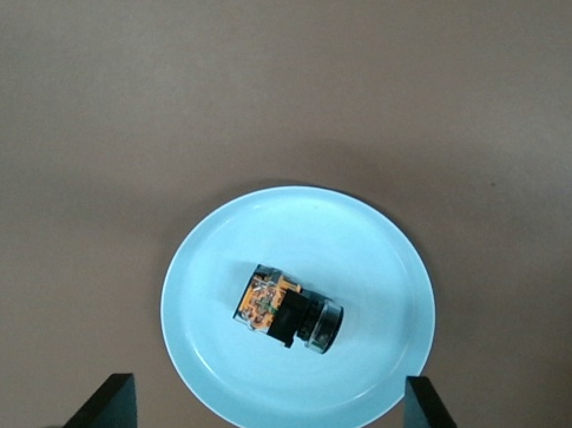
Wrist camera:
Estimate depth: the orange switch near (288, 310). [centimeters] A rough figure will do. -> about 29cm
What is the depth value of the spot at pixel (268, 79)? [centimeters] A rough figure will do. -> about 30cm
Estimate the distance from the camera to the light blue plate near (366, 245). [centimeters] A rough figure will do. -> about 31cm
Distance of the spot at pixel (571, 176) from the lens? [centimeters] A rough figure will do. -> about 29cm
